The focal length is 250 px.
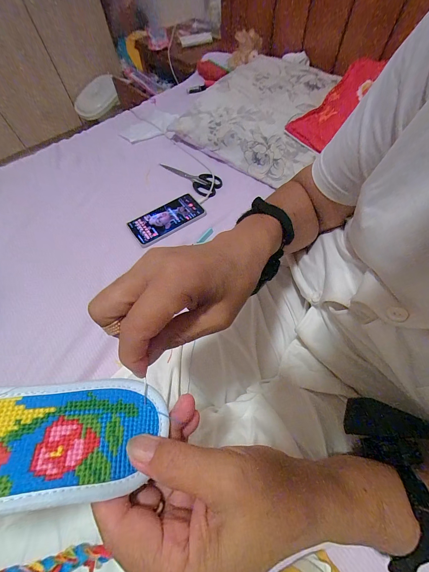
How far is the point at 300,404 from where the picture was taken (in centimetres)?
29.1

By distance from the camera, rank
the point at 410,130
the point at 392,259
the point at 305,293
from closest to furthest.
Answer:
the point at 410,130 < the point at 392,259 < the point at 305,293

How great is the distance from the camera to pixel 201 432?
251 millimetres

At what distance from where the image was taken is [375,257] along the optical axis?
22.7cm

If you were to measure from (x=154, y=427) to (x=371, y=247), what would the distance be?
0.765ft

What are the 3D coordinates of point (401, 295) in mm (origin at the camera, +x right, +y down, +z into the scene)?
(161, 8, 211)

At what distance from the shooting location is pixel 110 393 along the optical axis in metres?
0.15

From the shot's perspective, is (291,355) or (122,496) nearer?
(122,496)

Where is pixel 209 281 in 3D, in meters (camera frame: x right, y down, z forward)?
(-0.003, -0.002, 0.148)

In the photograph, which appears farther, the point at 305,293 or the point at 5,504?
the point at 305,293

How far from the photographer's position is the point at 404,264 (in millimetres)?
208

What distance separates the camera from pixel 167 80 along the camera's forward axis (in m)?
1.29

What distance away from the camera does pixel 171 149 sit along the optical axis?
0.69 metres

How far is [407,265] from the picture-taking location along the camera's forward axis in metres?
0.21

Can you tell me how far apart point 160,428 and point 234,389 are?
0.657 feet

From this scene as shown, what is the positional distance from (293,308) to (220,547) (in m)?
0.28

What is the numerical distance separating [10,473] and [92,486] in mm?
38

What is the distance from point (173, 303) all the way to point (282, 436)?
21.1 cm

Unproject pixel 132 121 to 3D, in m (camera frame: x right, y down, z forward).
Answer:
(-0.255, -0.511, 0.763)

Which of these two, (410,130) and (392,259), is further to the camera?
(392,259)

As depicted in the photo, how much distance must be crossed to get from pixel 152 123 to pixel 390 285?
788mm

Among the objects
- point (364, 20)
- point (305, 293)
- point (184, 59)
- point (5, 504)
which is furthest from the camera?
point (184, 59)

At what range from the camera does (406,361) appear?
0.21m
